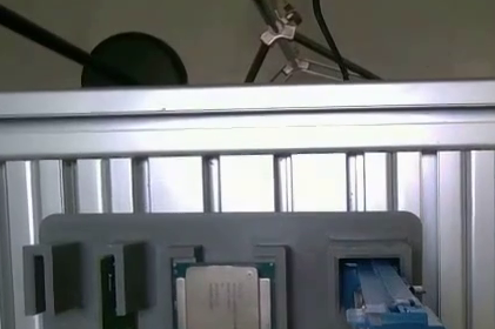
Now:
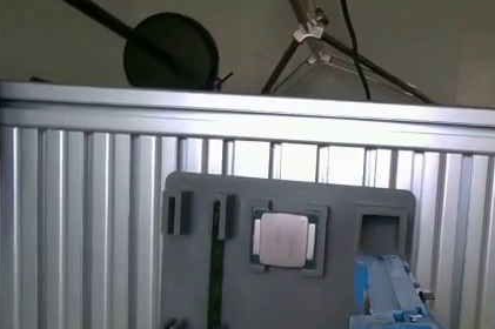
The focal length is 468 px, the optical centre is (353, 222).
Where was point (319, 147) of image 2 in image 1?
[276, 158]
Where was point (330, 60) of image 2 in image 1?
[309, 67]
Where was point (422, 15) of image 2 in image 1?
[409, 14]
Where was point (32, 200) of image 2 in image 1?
out of view
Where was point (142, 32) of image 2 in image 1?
[102, 57]
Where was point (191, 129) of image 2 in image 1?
[80, 147]
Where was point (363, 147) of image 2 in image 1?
[338, 154]
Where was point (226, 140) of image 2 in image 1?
[136, 159]
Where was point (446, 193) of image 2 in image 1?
[468, 214]
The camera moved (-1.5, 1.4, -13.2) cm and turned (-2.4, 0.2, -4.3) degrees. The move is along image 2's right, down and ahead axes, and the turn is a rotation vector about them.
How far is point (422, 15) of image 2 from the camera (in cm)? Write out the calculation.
Same point in image 1: (409, 14)
Lens distortion: small
With the camera's turn undone = (409, 14) rotated by (2.4, -0.2, 4.3) degrees = (425, -5)
Parallax in y = -5 − 15 = -20 px
Pixels from centre = -5 − 222 = -227 px
Depth = (focal length × move down − pixels from centre × move ahead) / parallax = (468 × 1.4 − (-227) × (-13.2)) / (-20) = (655.2 − 2996.4) / (-20) = -2341.2 / (-20) = 117.1 cm
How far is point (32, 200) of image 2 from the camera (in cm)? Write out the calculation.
Same point in image 1: out of view, so can't triangulate
Depth ≈ 39.1 cm
